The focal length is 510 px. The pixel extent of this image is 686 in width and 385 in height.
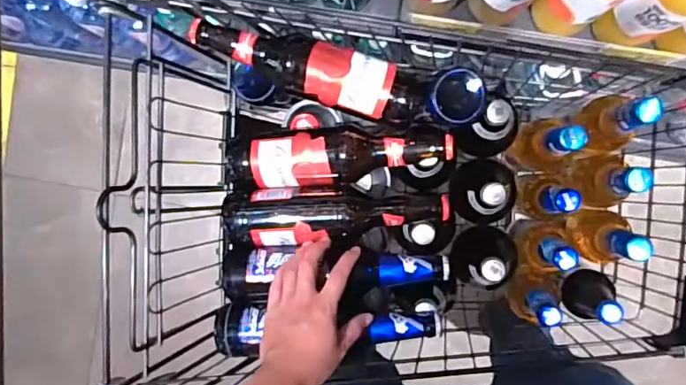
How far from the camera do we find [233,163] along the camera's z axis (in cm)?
61.5

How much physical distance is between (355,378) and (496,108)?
345 millimetres

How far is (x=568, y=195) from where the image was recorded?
572 millimetres

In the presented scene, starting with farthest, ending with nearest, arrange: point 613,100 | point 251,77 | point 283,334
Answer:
point 613,100, point 251,77, point 283,334

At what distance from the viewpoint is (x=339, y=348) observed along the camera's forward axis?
1.710ft

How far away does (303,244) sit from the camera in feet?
1.904

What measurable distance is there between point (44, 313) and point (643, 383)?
1531 millimetres

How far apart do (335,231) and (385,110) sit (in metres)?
0.148

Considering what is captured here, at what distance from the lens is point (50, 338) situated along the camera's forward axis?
1353 millimetres

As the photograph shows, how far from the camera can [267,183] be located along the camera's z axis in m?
0.596

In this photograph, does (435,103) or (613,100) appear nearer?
(435,103)

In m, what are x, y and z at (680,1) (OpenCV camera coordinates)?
(0.360, -0.203, 0.560)

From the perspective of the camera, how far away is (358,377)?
1.857ft

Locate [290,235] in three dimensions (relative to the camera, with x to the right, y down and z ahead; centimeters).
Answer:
(-6.1, 5.1, 58.6)

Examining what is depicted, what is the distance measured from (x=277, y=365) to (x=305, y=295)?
0.262 ft

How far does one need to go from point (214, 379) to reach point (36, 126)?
1049 millimetres

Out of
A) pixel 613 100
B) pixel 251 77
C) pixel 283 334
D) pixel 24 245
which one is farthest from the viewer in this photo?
pixel 24 245

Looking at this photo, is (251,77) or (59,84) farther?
(59,84)

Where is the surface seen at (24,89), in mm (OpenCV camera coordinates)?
(-789, -253, 1243)

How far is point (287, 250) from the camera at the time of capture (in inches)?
23.88

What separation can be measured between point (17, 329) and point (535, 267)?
50.61 inches

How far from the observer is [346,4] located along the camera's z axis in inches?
27.88
